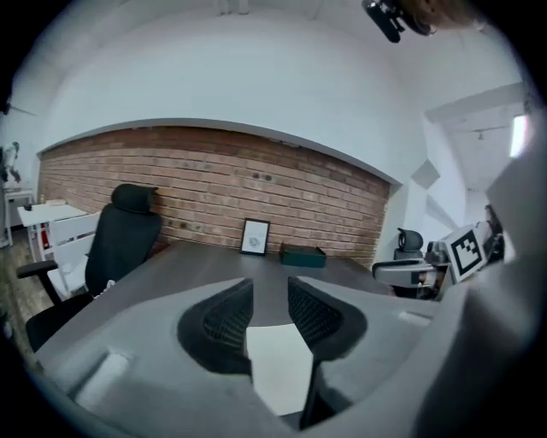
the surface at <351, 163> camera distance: 29.4 inches
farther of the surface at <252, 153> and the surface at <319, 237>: the surface at <319, 237>
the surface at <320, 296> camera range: 2.9 inches
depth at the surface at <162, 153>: 23.5 inches
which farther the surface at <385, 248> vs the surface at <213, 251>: the surface at <385, 248>
